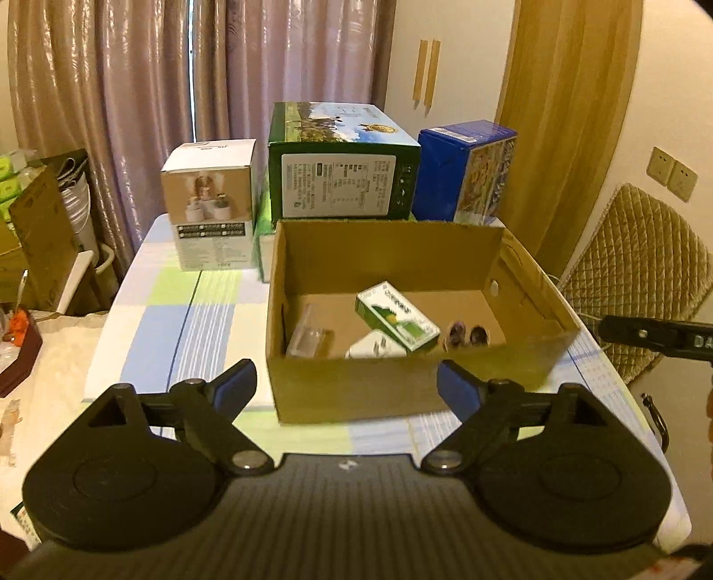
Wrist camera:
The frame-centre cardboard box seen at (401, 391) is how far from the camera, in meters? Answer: 0.316 m
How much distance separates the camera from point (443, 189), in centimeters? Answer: 50.9 cm
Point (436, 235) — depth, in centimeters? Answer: 45.7 cm
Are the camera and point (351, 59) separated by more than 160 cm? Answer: nope
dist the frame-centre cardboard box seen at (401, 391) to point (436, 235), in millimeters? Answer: 236 mm
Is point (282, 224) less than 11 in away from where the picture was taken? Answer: nope
